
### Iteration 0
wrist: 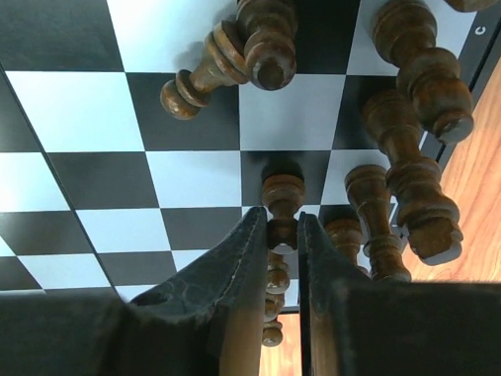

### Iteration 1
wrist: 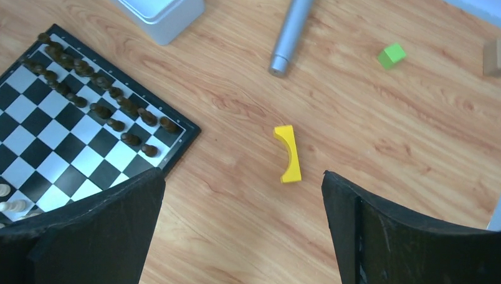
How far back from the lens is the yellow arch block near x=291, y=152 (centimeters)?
Roughly 35.5 centimetres.

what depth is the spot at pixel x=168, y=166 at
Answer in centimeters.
Depth: 36.2 centimetres.

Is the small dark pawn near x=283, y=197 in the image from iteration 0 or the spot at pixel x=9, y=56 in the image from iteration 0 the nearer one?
The spot at pixel x=9, y=56 in the image from iteration 0, it seems.

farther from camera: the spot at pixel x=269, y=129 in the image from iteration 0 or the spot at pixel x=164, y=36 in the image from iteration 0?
The spot at pixel x=269, y=129 in the image from iteration 0 is further.

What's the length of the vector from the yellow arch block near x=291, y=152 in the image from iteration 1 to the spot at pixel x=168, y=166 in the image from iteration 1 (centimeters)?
About 16.7 centimetres, straight-line.

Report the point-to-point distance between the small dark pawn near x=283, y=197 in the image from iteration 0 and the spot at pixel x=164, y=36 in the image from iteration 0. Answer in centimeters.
Estimated: 6.8 centimetres.

